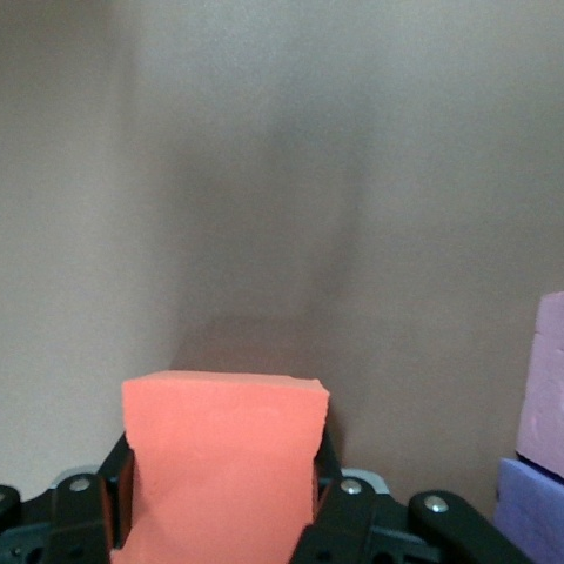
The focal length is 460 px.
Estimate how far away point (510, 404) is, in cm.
17.9
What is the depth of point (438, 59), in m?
0.20
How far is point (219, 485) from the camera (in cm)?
12.7
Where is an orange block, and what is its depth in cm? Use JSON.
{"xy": [225, 443], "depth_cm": 12.8}
